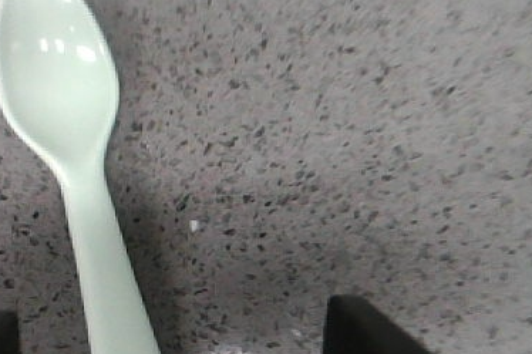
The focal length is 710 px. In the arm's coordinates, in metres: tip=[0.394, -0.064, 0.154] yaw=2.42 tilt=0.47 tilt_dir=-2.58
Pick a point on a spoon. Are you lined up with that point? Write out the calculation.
Spoon: at (53, 68)
Going straight down, the gripper lands at: (118, 298)
Gap right in the picture ≈ -0.020 m
Gap up in the picture ≈ 0.068 m
Picture right, in the arm's axes = (cos(yaw), sin(yaw)) = (cos(2.42), sin(2.42)) = (-0.751, 0.661)
Picture up, in the arm's axes = (-sin(yaw), cos(yaw)) = (-0.661, -0.751)
Move = gap right · picture right + gap up · picture up = -0.020 · (-0.751, 0.661) + 0.068 · (-0.661, -0.751) = (-0.030, -0.064) m
Target = tip + move = (0.394, -0.064) + (-0.030, -0.064) = (0.364, -0.128) m
Length of the move = √((-0.030)² + (-0.064)²) = 0.071 m
Lined up (within 0.02 m)? 0.071 ≥ 0.02, so no
